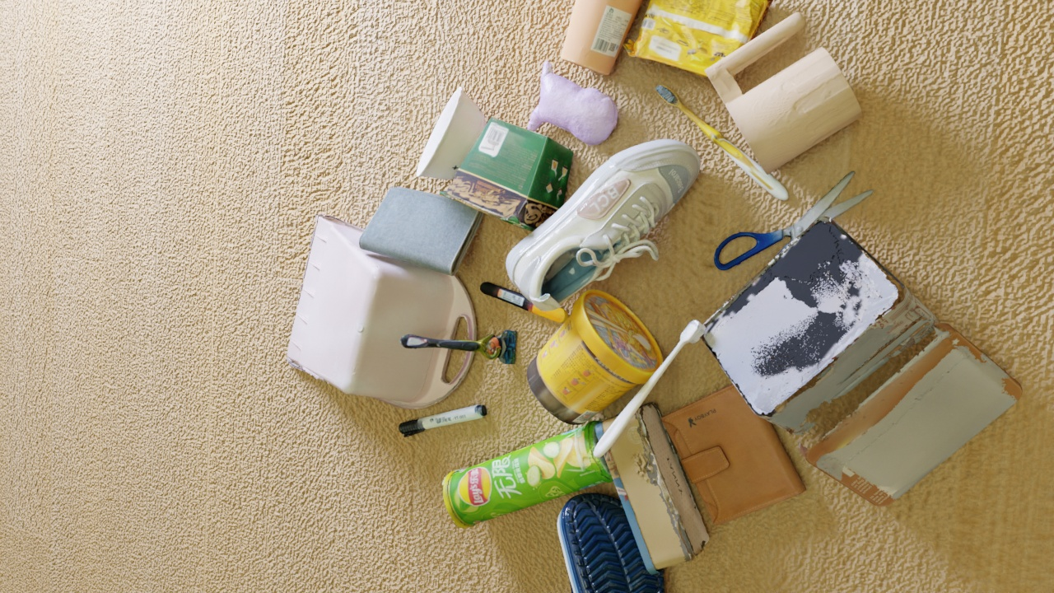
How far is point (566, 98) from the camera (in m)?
0.853
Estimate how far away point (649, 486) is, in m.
0.791
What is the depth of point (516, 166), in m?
0.814
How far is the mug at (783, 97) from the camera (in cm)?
75.0
